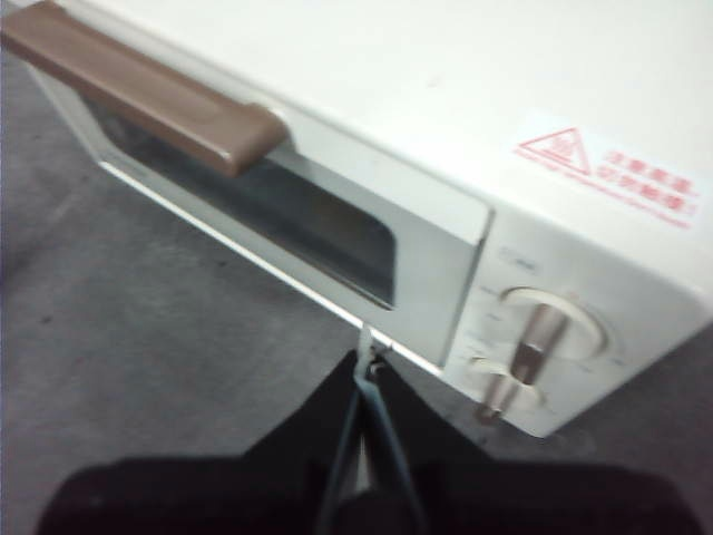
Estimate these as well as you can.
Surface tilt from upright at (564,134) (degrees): 89
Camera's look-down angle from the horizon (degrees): 61
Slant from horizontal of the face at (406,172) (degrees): 88
